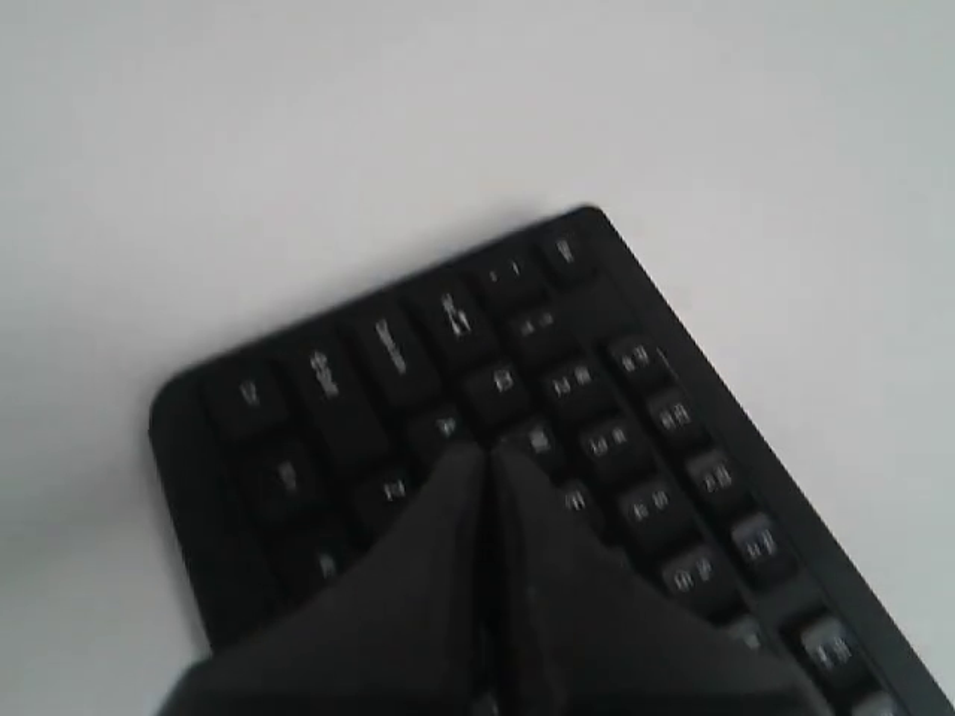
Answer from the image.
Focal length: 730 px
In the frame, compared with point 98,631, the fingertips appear higher.
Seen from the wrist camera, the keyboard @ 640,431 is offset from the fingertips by 4 cm to the right.
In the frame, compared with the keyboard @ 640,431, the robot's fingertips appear lower.
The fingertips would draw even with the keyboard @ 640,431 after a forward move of 7 cm.
